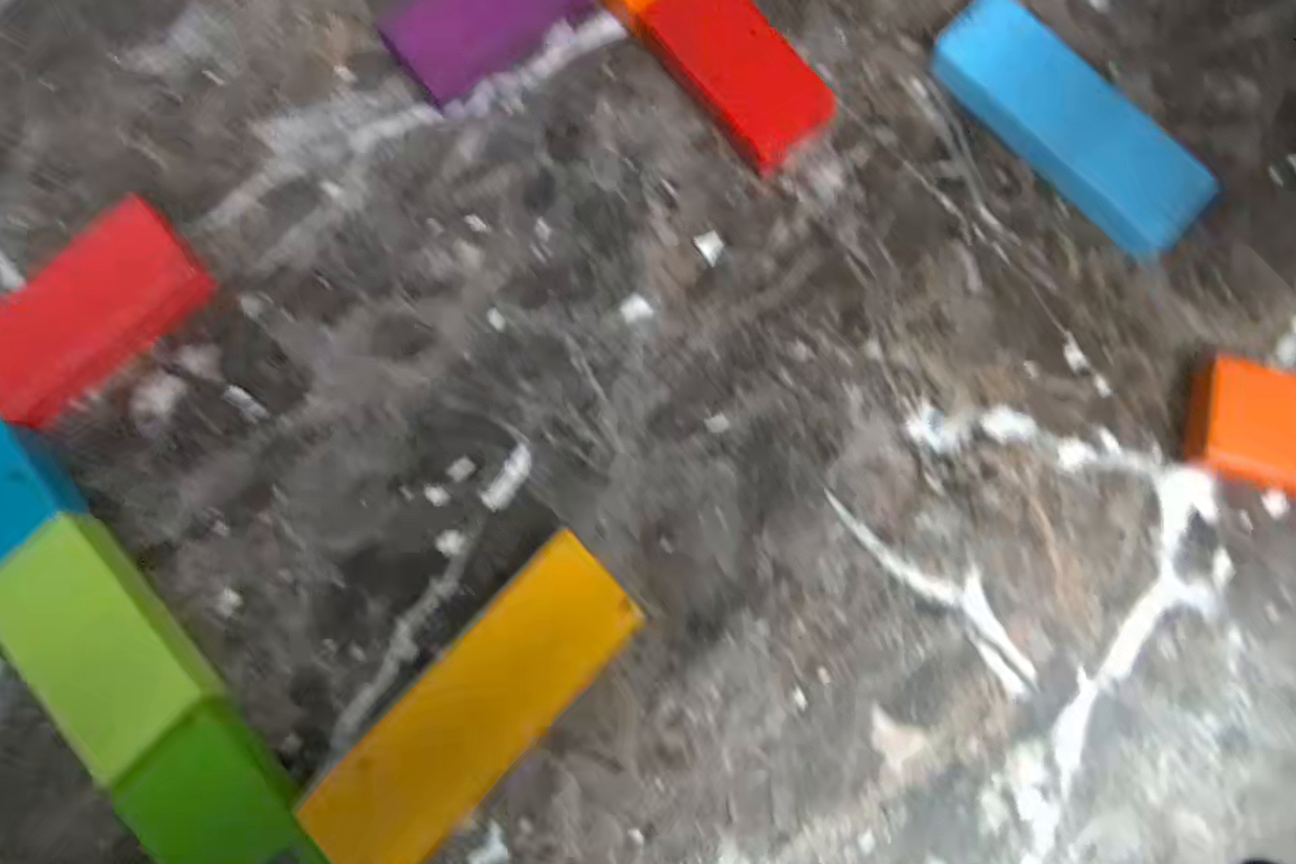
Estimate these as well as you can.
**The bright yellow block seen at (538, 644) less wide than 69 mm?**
Yes.

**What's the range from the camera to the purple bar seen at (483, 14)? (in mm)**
276 mm.

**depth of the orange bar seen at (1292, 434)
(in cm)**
24.9 cm.

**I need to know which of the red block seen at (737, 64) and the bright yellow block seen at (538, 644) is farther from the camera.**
The red block.

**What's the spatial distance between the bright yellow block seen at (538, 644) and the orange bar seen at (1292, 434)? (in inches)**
8.2 in.

